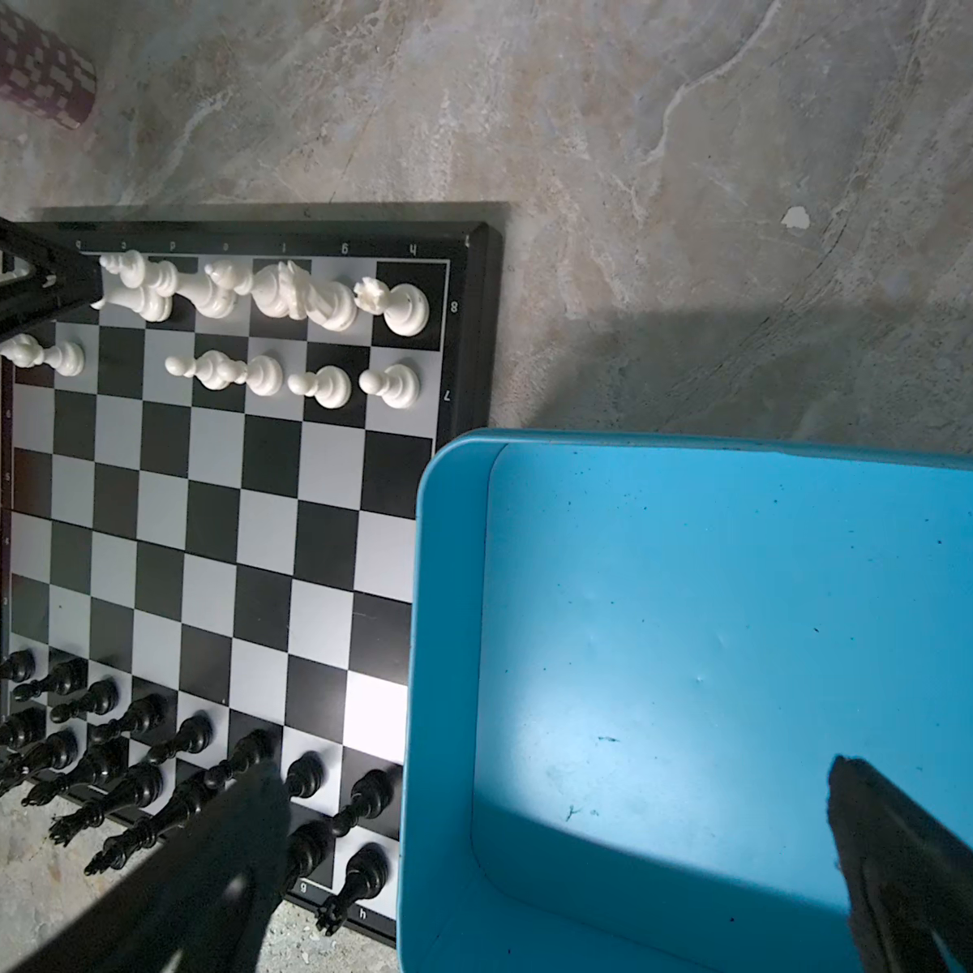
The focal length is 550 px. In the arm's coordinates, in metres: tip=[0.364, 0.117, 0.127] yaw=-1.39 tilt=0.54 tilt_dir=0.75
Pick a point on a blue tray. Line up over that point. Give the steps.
Blue tray: pixel (697, 616)
Going straight down, the gripper lands at: (644, 614)
Error right in the picture: about 0.019 m
Error up in the picture: about 0.001 m
Picture right, in the arm's axes = (cos(yaw), sin(yaw)) = (cos(-1.39), sin(-1.39)) = (0.180, -0.984)
Picture up, in the arm's axes = (-sin(yaw), cos(yaw)) = (0.984, 0.180)
Move = error right * picture right + error up * picture up = 0.019 * (0.180, -0.984) + 0.001 * (0.984, 0.180) = (0.004, -0.019) m
Goal = tip + move = (0.364, 0.117) + (0.004, -0.019) = (0.368, 0.098) m
Distance to move = sqrt(0.004^2 + (-0.019)^2) = 0.019 m
Lined up to begin with (within 0.02 m)? 0.019 < 0.02, so yes
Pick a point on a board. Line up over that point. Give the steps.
Board: pixel (211, 518)
Going straight down, the gripper lands at: (644, 614)
Error right in the picture: about -0.197 m
Error up in the picture: about 0.030 m
Picture right, in the arm's axes = (cos(yaw), sin(yaw)) = (cos(-1.39), sin(-1.39)) = (0.180, -0.984)
Picture up, in the arm's axes = (-sin(yaw), cos(yaw)) = (0.984, 0.180)
Move = error right * picture right + error up * picture up = -0.197 * (0.180, -0.984) + 0.030 * (0.984, 0.180) = (-0.006, 0.199) m
Goal = tip + move = (0.364, 0.117) + (-0.006, 0.199) = (0.358, 0.316) m
Distance to move = sqrt((-0.006)^2 + 0.199^2) = 0.199 m
Lined up to begin with (within 0.02 m)? 0.199 >= 0.02, so no
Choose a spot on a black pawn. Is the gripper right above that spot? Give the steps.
Black pawn: pixel (16, 666)
Going straight down, the gripper lands at: (644, 614)
Error right in the picture: about -0.331 m
Error up in the picture: about -0.047 m
Picture right, in the arm's axes = (cos(yaw), sin(yaw)) = (cos(-1.39), sin(-1.39)) = (0.180, -0.984)
Picture up, in the arm's axes = (-sin(yaw), cos(yaw)) = (0.984, 0.180)
Move = error right * picture right + error up * picture up = -0.331 * (0.180, -0.984) + (-0.047) * (0.984, 0.180) = (-0.106, 0.317) m
Goal = tip + move = (0.364, 0.117) + (-0.106, 0.317) = (0.258, 0.434) m
Distance to move = sqrt((-0.106)^2 + 0.317^2) = 0.334 m
Lined up (within 0.02 m)? 0.334 >= 0.02, so no
